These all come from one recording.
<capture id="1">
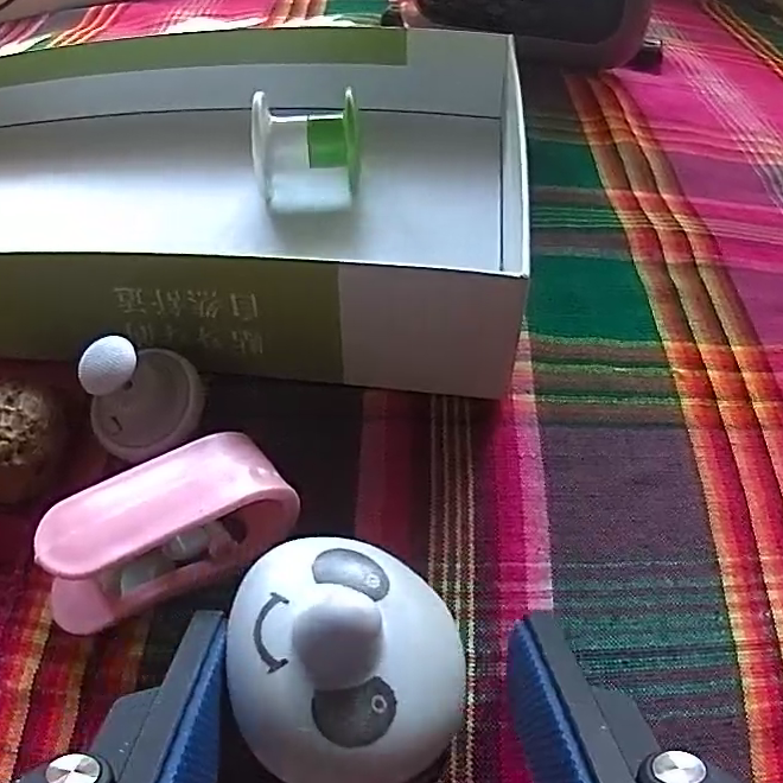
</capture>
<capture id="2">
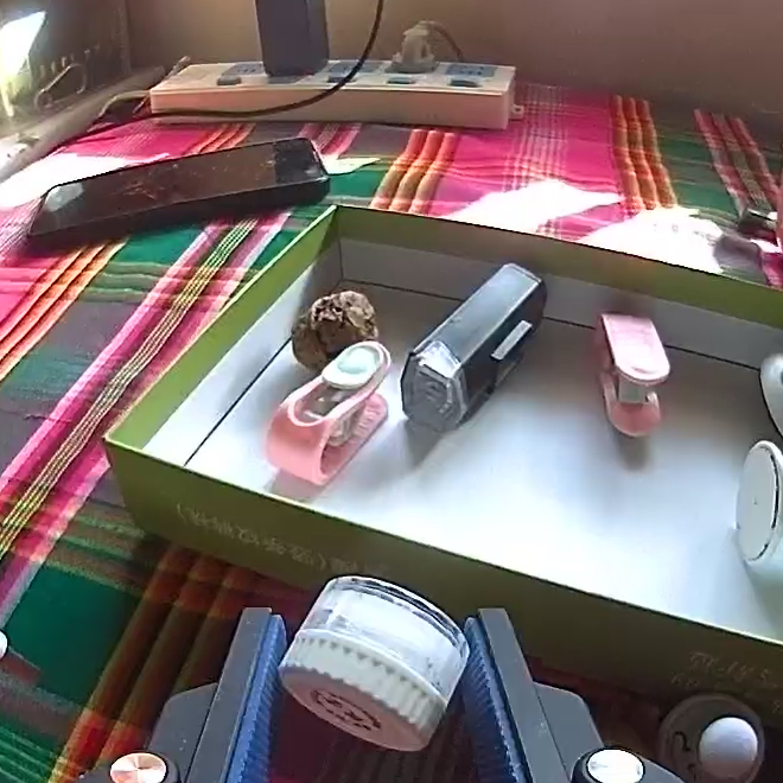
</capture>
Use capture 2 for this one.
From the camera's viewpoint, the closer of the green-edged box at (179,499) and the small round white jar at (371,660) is the small round white jar.
